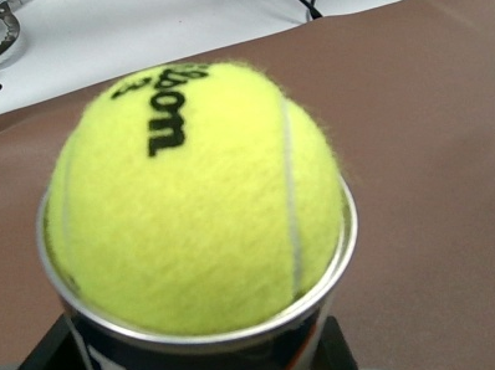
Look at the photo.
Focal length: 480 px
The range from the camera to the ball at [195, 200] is 8.7 centimeters.
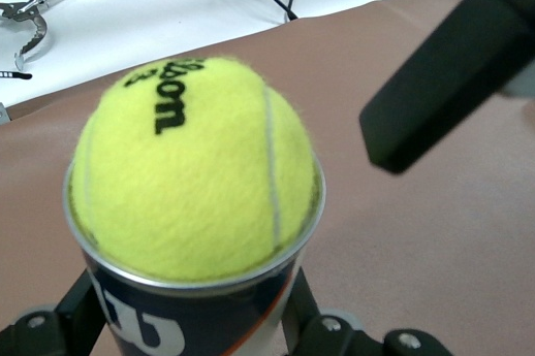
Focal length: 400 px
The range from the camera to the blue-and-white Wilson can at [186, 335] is 10.3 centimeters.
